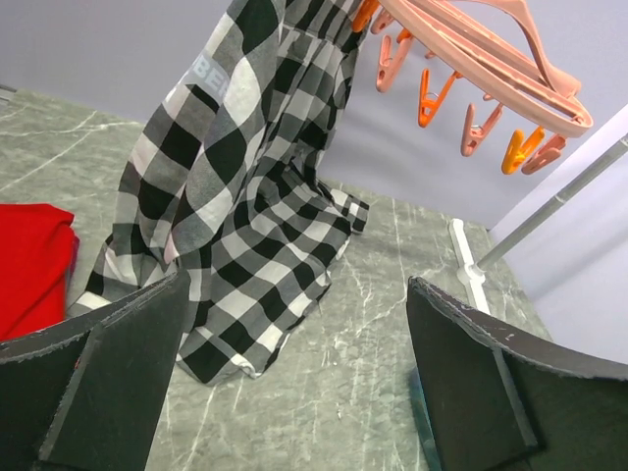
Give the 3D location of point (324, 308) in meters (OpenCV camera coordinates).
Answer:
(0.018, 0.112, 0.611)

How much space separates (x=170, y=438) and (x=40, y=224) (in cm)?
27.6

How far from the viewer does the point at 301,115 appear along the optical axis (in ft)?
1.902

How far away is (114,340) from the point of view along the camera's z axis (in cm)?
9.1

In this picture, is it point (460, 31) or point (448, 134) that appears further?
point (448, 134)

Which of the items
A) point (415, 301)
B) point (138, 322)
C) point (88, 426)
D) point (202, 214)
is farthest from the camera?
point (202, 214)

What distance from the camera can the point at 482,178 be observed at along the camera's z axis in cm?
96.2

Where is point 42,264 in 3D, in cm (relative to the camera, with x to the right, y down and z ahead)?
(-28.4, 2.8, 39.9)

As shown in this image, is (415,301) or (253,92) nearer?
(415,301)

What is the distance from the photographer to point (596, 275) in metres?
0.835

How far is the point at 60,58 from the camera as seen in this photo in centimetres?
61.2

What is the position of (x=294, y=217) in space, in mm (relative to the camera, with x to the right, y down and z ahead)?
(-33, -39, 723)

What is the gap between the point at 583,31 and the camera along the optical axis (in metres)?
0.722

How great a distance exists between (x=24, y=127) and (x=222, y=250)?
0.359 meters

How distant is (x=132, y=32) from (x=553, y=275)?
101.2 centimetres

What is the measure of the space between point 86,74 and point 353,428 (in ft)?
2.269

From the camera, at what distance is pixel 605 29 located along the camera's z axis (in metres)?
0.724

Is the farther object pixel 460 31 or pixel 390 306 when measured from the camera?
pixel 390 306

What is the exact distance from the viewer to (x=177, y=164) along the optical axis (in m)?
0.374

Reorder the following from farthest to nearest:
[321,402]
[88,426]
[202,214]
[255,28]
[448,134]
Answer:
1. [448,134]
2. [321,402]
3. [202,214]
4. [255,28]
5. [88,426]

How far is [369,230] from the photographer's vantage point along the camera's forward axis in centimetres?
81.2

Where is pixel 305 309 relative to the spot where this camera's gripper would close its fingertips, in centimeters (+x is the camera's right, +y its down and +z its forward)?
(-0.5, 9.1, 43.6)

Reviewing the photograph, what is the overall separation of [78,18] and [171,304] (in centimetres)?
64.8

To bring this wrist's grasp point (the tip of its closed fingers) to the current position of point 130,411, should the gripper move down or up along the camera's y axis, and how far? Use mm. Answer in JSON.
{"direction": "down", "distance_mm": 28}

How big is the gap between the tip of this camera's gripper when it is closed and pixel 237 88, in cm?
20.6

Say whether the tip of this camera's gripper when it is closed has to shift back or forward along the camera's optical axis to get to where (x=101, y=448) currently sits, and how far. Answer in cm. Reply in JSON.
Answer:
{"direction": "back", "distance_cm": 6.2}
